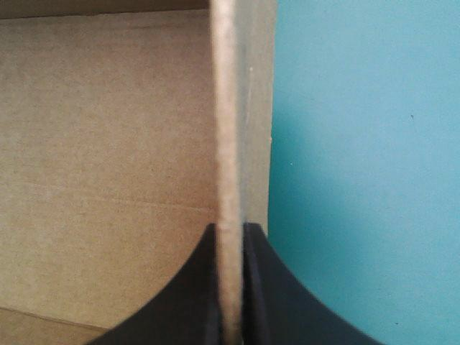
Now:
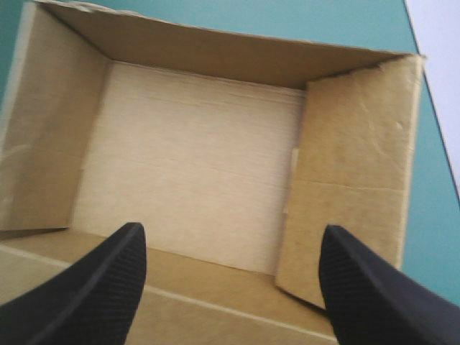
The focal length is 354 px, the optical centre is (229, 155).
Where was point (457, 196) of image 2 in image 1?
out of view
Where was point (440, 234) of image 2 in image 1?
out of view
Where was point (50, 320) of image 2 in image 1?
on the gripper
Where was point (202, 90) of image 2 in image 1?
out of view
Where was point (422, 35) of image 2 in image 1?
out of view
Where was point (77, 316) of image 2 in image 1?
on the gripper
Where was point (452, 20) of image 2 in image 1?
out of view
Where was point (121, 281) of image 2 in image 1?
on the gripper
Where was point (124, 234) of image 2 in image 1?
on the gripper
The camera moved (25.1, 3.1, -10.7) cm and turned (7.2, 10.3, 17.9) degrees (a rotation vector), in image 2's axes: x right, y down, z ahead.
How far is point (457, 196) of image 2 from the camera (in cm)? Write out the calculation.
In image 1: out of view, so can't triangulate
Depth by eye ≈ 32.6 cm
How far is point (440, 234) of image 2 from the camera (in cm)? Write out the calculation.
In image 1: out of view, so can't triangulate
Depth by eye ≈ 32.2 cm
